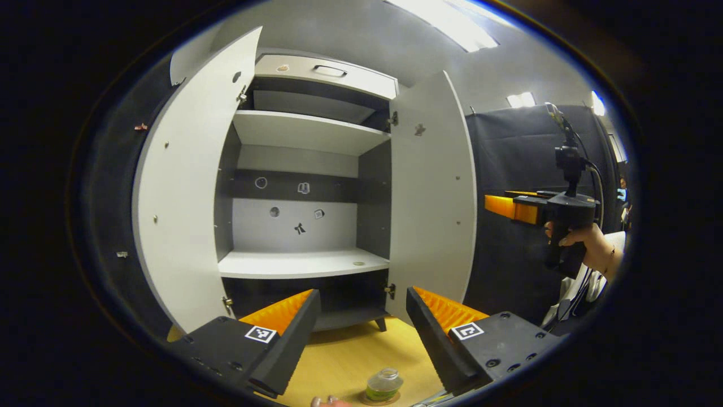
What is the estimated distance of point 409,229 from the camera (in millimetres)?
441

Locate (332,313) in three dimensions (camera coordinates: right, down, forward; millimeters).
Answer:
(-91, 393, 480)

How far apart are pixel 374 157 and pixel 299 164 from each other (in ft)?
0.962

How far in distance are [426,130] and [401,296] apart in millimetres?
501

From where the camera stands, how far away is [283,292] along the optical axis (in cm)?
59.1

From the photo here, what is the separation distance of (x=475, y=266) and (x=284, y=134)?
4.144 feet

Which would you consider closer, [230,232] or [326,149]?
[230,232]

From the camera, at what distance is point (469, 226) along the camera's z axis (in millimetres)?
290

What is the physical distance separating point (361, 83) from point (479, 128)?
0.927m

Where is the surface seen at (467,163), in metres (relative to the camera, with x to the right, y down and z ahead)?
(0.205, -0.093, 0.298)

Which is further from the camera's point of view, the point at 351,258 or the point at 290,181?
the point at 290,181

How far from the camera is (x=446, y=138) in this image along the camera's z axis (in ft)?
1.122

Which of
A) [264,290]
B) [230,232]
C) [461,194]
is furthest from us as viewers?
[264,290]

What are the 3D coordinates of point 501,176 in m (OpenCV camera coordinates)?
(0.840, -0.201, 0.834)

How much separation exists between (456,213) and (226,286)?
0.587 metres

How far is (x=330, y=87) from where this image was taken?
46.8 centimetres

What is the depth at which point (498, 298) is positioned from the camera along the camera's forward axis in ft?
2.405

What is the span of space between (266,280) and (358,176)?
0.622 metres

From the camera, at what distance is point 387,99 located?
0.540m

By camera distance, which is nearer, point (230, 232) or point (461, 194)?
point (461, 194)

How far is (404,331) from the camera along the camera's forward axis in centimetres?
50.7

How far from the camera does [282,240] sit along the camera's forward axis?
62.7 centimetres

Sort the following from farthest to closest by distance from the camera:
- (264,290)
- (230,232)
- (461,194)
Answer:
(264,290), (230,232), (461,194)
